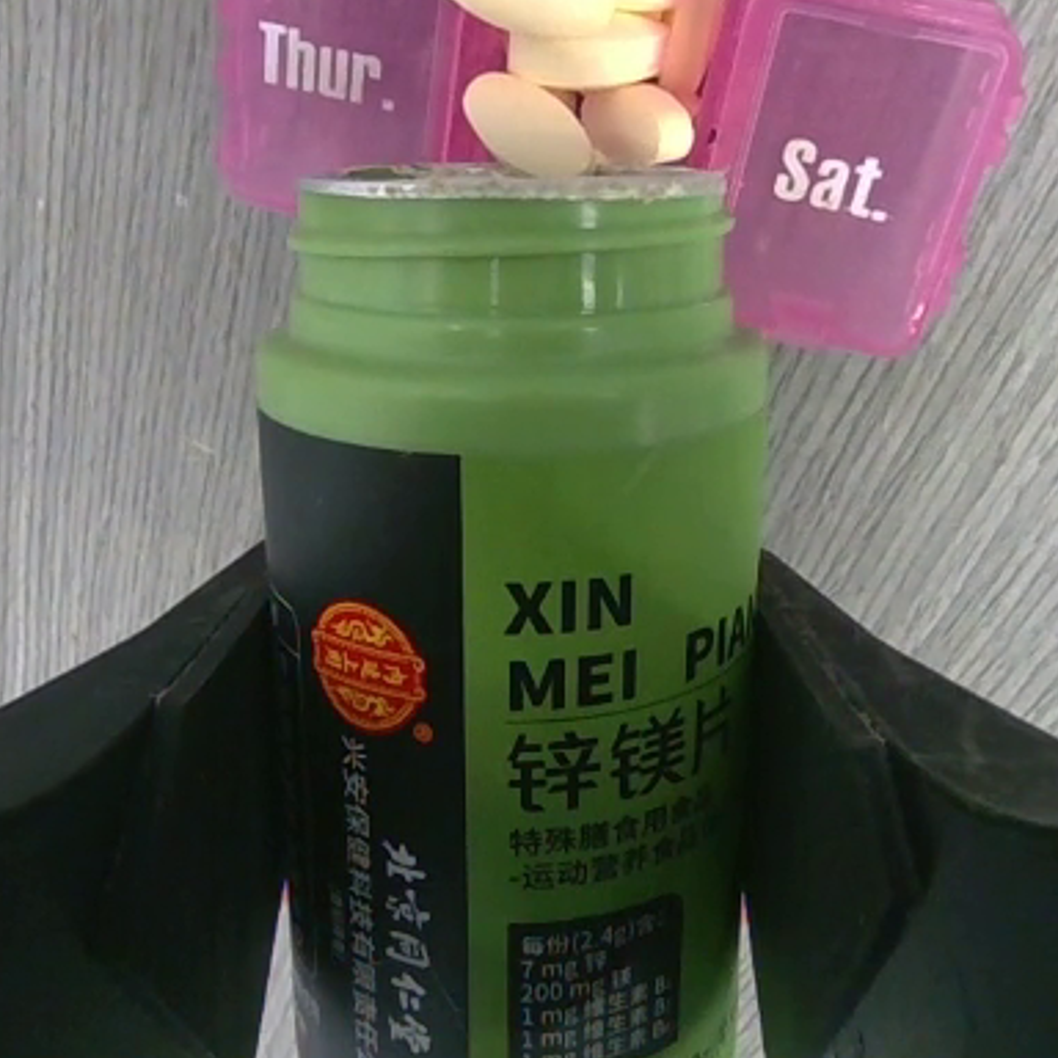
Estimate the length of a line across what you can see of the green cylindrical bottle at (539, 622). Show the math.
Actual span ~ 4.3 cm
Edge pixels: (276, 622), (750, 622)
Span in the image = 750 - 276 = 474 px
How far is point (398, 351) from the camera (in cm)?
9.6
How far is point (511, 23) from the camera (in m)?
0.123
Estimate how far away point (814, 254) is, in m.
0.130
